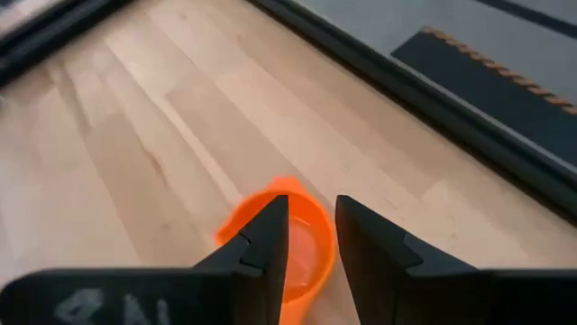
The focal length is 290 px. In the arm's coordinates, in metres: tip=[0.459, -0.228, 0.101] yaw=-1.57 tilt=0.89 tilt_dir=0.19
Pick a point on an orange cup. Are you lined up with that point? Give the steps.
Orange cup: pixel (311, 231)
Going straight down, the gripper lands at: (331, 249)
Offset right in the image ≈ -0.012 m
Offset up in the image ≈ 0.012 m
Image right, in the arm's axes = (cos(yaw), sin(yaw)) = (cos(-1.57), sin(-1.57)) = (0.001, -1.000)
Image up, in the arm's axes = (-sin(yaw), cos(yaw)) = (1.000, 0.001)
Move = offset right · image right + offset up · image up = -0.012 · (0.001, -1.000) + 0.012 · (1.000, 0.001) = (0.012, 0.012) m
Target = tip + move = (0.459, -0.228) + (0.012, 0.012) = (0.471, -0.216) m
Distance to move = √(0.012² + 0.012²) = 0.017 m
Lined up (within 0.02 m)? 0.017 < 0.02, so yes
